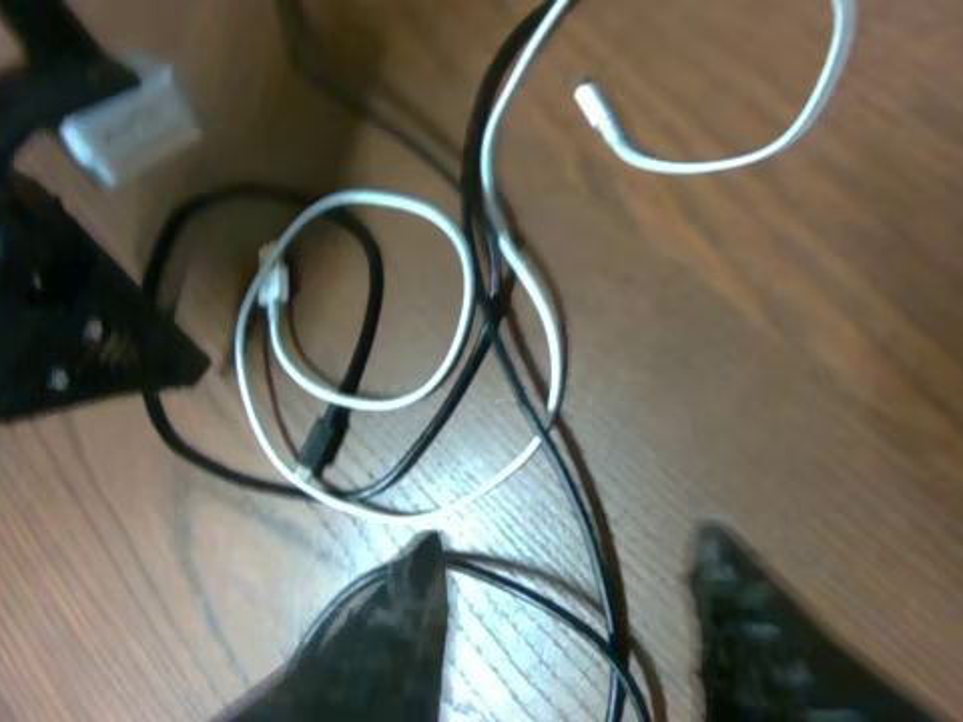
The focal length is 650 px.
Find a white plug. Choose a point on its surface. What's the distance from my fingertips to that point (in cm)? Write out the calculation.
Where the fingertips would meet: at (552, 597), depth ≈ 9.5 cm
White plug: at (133, 129), depth ≈ 21.7 cm
Ahead = object depth - fingertip depth = 21.7 - 9.5 = 12.2 cm
Right of the fingertips ≈ -14.2 cm
Down from the fingertips ≈ -11.2 cm
Straight-line distance = sqrt(ahead^2 + right^2 + down^2) = sqrt(12.2^2 + (-14.2)^2 + (-11.2)^2) = 21.8 cm
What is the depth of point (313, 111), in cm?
29.7
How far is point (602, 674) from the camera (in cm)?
23.9
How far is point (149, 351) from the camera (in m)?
0.251
